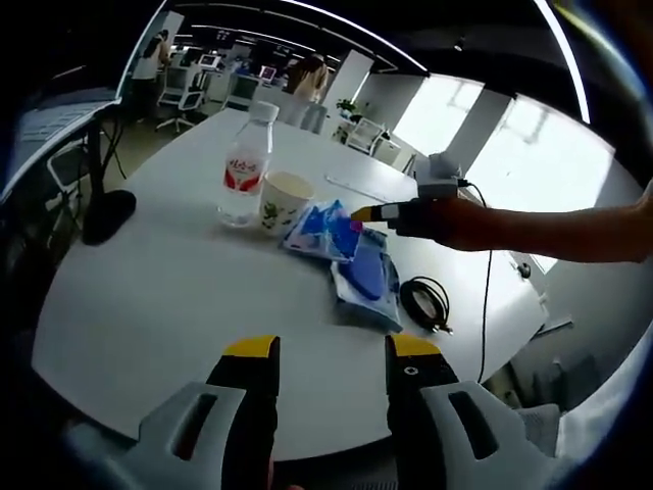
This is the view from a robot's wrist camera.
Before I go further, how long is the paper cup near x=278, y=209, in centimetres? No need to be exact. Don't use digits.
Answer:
Nine centimetres.
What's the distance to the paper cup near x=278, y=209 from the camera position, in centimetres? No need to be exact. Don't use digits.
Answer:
Twenty-seven centimetres.
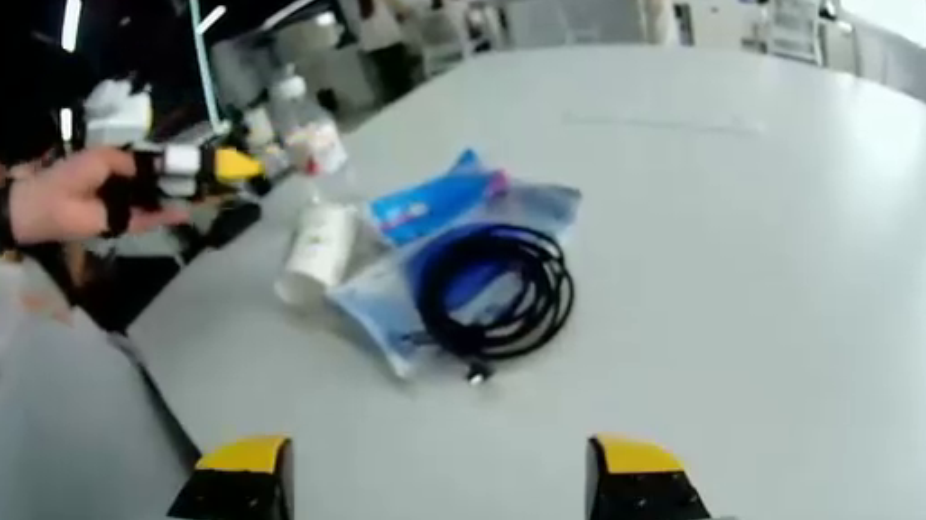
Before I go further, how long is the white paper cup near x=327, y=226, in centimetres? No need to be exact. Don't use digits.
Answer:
Ten centimetres.
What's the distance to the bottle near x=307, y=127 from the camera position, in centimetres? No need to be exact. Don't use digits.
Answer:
Thirty-eight centimetres.
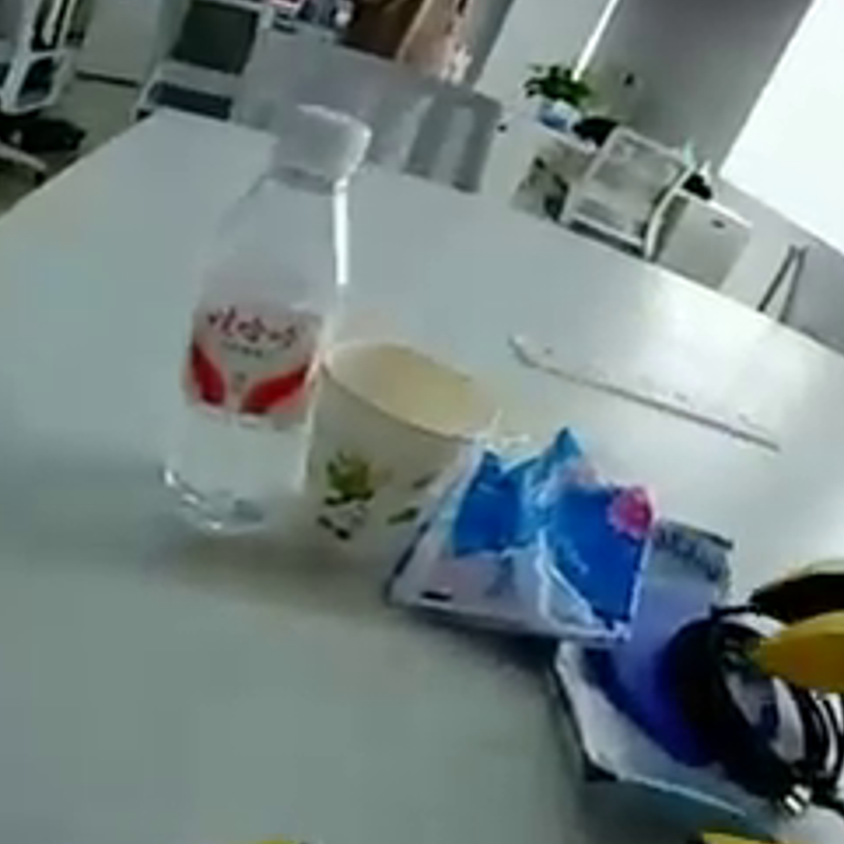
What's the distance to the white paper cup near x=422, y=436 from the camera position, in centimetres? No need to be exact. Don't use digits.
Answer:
Twenty-seven centimetres.
